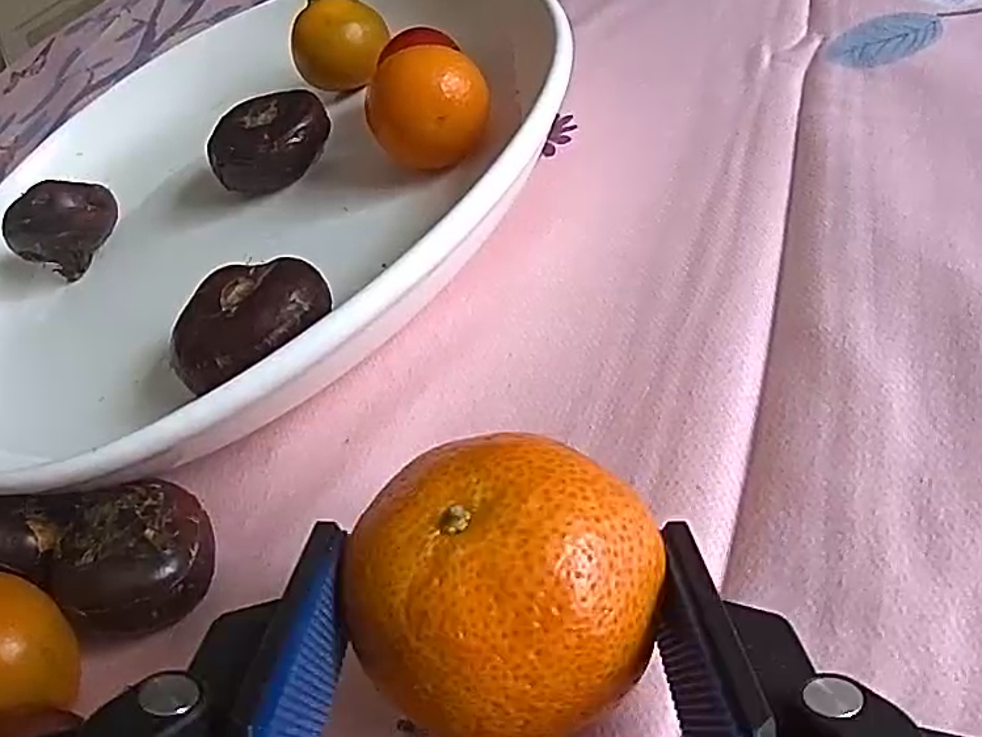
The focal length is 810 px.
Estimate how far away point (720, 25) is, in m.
0.254
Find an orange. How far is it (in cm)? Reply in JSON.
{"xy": [502, 590], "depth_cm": 9.4}
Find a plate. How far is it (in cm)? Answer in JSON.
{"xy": [485, 220], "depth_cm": 17.5}
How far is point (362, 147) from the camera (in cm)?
26.3
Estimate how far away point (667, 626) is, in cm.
10.1
